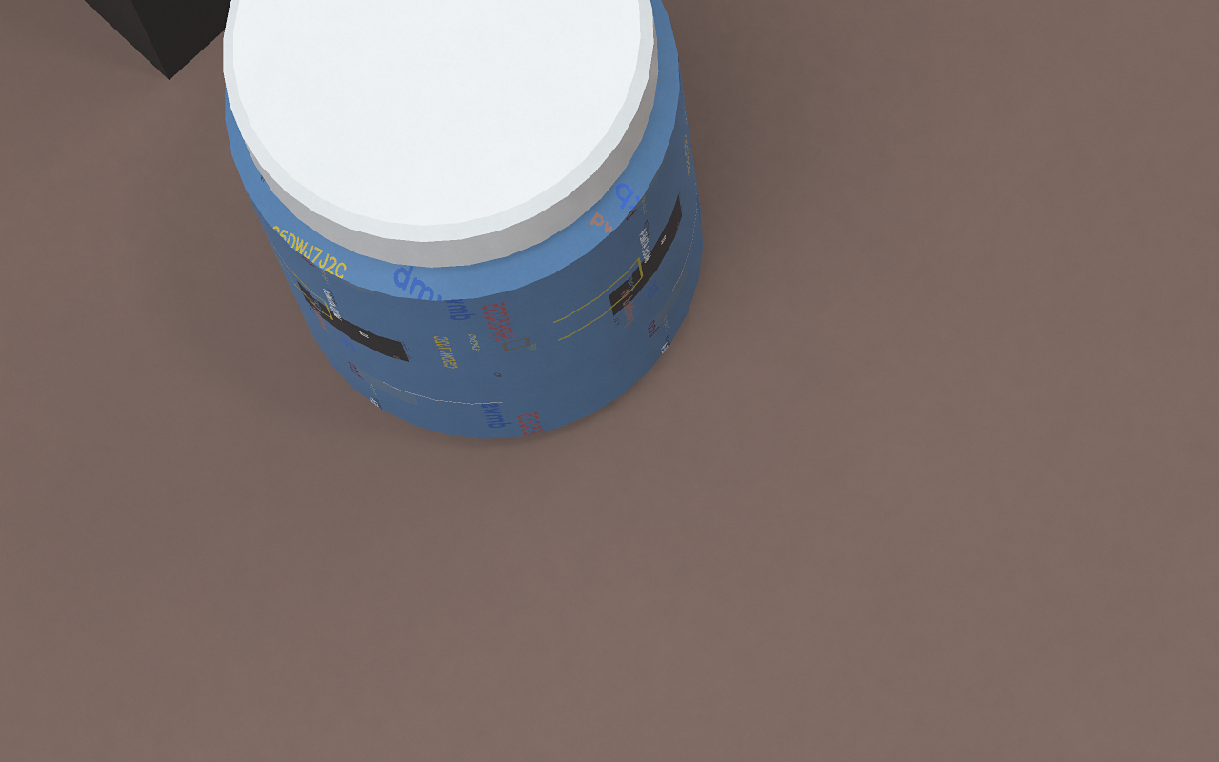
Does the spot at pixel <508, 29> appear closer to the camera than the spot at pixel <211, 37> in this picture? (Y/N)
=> Y
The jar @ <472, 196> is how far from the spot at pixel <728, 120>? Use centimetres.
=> 11.6 cm
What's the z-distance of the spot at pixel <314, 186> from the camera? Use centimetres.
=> 55.5 cm
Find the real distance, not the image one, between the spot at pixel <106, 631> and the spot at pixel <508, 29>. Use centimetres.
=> 14.6 cm
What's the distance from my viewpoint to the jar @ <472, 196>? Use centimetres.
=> 55.2 cm
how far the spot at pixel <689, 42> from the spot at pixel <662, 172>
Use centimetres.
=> 9.3 cm
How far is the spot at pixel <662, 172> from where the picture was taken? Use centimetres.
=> 57.6 cm
